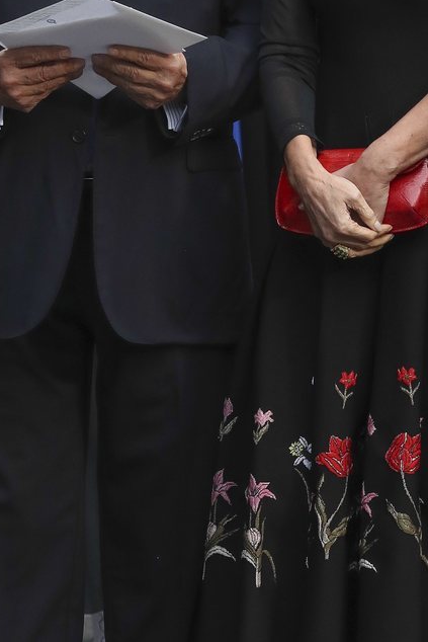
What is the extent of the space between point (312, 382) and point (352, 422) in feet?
0.35

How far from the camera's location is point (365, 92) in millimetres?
8924

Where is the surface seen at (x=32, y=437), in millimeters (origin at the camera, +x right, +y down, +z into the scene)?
(-297, 191, 9186)

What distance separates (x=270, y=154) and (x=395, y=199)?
429cm

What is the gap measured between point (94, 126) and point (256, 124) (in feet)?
13.1

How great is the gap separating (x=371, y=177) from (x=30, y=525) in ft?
3.10

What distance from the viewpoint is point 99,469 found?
9.41 metres

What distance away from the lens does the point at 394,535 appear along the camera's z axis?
863 centimetres

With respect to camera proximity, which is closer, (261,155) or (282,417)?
(282,417)

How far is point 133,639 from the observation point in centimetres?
920

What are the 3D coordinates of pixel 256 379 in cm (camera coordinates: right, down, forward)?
(7, 9, 887)

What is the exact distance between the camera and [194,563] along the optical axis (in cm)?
921

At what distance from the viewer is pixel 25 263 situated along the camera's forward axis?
357 inches

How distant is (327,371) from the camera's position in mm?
8759

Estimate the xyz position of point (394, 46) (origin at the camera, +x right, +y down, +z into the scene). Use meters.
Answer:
(0.29, -0.44, 8.91)

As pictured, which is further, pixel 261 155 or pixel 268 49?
pixel 261 155

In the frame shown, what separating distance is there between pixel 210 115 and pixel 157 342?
38cm

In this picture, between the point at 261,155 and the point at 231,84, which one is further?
the point at 261,155

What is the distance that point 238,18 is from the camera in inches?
371

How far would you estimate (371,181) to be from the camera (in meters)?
8.65

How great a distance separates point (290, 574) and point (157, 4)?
3.34 feet
